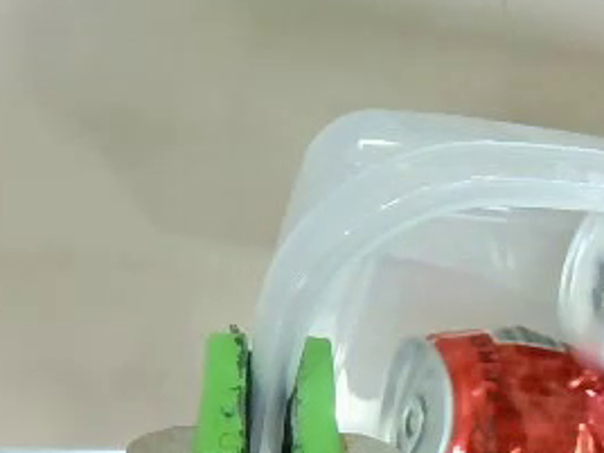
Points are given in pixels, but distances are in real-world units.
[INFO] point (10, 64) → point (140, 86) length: 2.0 inches
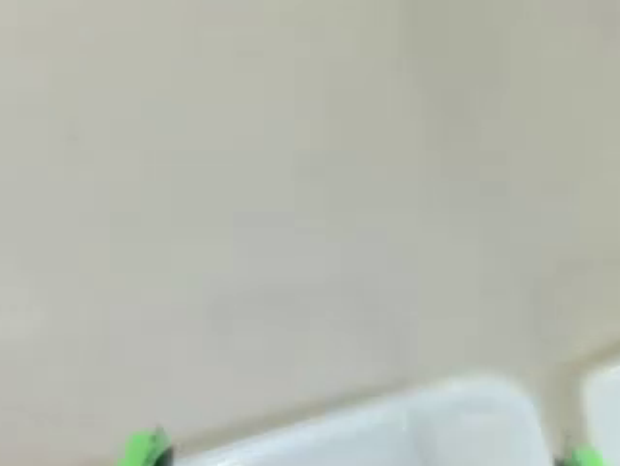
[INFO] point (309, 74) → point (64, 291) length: 8.9 inches
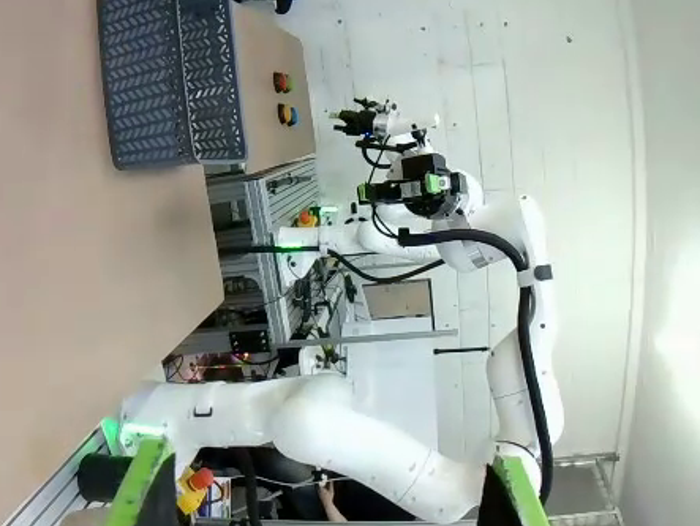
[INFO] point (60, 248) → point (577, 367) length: 136.4 inches
